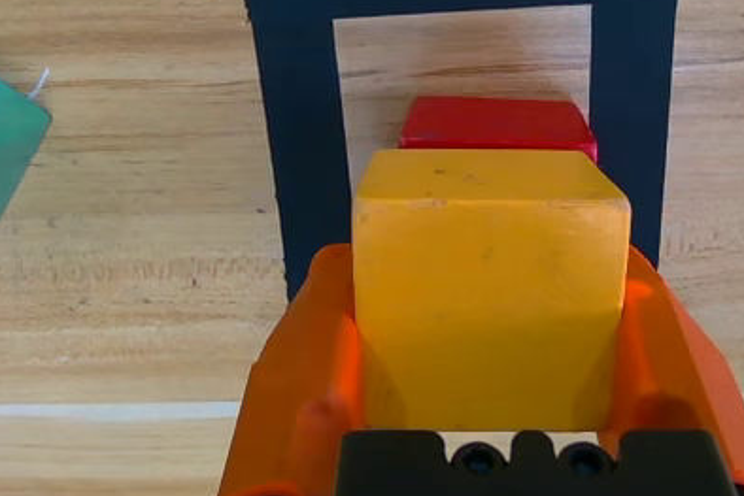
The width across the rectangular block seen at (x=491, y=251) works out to 1.6 inches.
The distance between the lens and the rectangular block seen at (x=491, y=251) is 4.4 inches.
